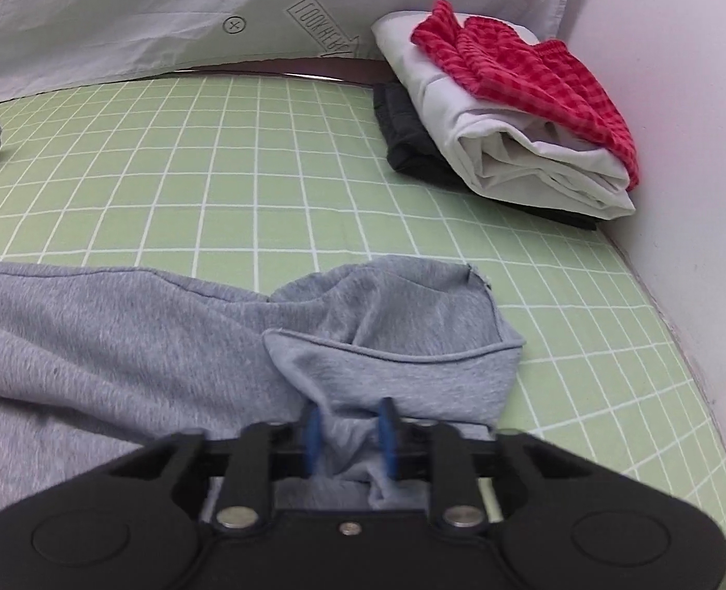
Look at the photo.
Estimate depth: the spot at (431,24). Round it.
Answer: 30 cm
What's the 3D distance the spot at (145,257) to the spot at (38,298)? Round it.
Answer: 7 cm
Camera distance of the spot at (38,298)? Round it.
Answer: 15 cm
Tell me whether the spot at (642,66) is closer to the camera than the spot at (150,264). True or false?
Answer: false
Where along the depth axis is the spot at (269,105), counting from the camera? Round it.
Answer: 39 cm
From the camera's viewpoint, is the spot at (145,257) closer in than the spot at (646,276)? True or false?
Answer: true
